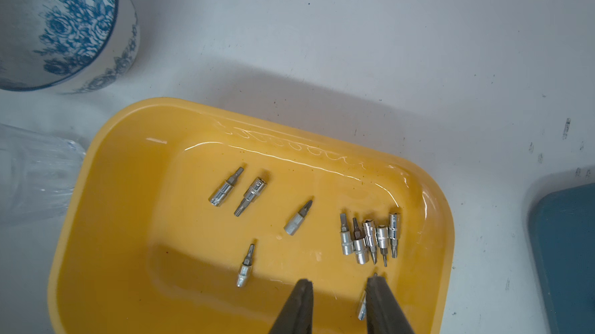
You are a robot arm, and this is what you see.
1. So is the shallow yellow plastic storage box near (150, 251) left of the fingers, or right of them?
Left.
2. Figure out the three-component gripper-frame offset to the blue-patterned bowl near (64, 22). (Unit: m)
Left 0.230 m, then up 0.098 m, then forward 0.161 m.
3. How far ahead along the tool axis is the shallow yellow plastic storage box from the TCP in m?
0.080 m.
